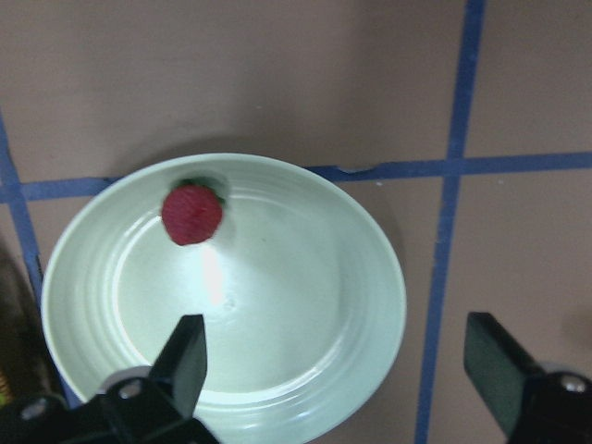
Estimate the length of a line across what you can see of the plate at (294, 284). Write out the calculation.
Real size: about 19.0 cm
Edge pixels: (58, 242), (399, 347)
Apparent size = sqrt((399 - 58)^2 + (347 - 242)^2) = 357 px
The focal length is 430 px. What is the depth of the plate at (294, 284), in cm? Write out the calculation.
Depth = focal length * real size / apparent size = 430 * 19.0 / 357 = 22.9 cm
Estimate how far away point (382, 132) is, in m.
0.23
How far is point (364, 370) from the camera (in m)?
0.26
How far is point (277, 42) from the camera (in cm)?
20.8
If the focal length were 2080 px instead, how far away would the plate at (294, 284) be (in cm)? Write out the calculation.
Depth = focal length * real size / apparent size = 2080 * 19.0 / 357 = 110.7 cm
